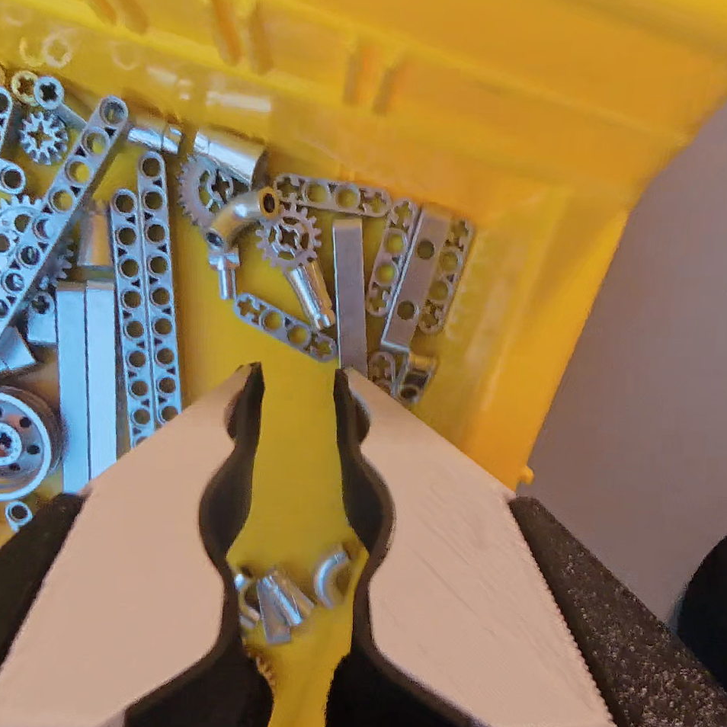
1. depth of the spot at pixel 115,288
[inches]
6.5 in
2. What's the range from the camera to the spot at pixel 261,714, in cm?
18.3 cm
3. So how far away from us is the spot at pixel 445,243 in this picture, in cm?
17.5 cm
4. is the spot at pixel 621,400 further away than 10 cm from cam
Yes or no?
yes
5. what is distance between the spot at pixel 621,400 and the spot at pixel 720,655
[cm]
8.3 cm
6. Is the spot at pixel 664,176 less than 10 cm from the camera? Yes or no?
no
